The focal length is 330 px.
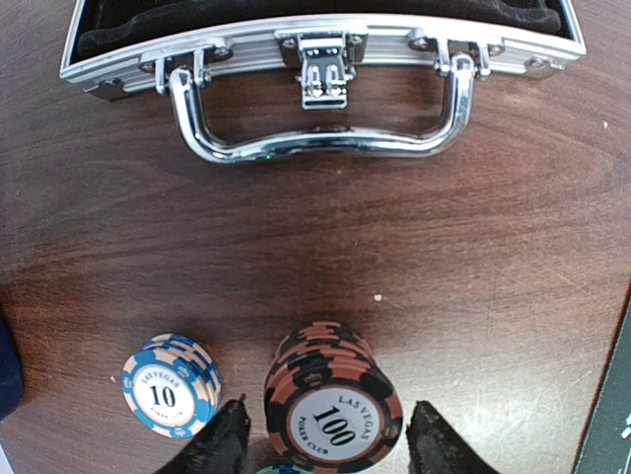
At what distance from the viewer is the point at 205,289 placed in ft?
0.413

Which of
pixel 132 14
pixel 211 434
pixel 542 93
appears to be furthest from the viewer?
pixel 542 93

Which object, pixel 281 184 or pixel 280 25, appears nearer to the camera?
pixel 280 25

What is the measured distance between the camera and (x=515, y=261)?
0.401 ft

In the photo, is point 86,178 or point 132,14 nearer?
point 132,14

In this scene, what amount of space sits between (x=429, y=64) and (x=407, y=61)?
0.45 inches

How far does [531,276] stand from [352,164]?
8.9cm

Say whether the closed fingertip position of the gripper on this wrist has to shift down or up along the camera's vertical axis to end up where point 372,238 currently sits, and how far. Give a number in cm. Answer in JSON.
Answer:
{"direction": "up", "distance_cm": 5.6}

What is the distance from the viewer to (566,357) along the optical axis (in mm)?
124

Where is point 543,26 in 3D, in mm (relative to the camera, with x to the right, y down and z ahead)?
(78, -78, 82)

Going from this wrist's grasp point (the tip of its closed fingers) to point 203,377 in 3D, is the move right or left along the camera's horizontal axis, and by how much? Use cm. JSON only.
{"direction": "left", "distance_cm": 4.7}

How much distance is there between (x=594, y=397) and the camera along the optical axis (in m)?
0.124

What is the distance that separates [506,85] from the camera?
118 millimetres

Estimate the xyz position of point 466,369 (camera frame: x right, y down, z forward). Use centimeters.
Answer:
(6.0, 5.2, 12.5)

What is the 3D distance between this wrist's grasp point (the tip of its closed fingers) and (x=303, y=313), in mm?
43

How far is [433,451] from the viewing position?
0.067 meters

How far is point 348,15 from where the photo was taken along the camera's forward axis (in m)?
0.087

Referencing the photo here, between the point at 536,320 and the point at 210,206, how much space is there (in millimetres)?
146

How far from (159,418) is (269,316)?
6.5 cm

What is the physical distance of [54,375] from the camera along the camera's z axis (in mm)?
131

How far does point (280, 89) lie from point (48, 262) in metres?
0.140

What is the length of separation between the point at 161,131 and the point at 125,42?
4.2 centimetres

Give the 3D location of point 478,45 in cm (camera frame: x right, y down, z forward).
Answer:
(5.2, -6.7, 8.9)

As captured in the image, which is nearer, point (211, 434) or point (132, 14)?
point (211, 434)

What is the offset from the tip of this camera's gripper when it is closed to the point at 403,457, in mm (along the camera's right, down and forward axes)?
(35, 43, 35)

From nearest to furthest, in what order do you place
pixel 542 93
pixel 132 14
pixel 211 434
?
1. pixel 211 434
2. pixel 132 14
3. pixel 542 93

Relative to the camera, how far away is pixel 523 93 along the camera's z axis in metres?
0.118
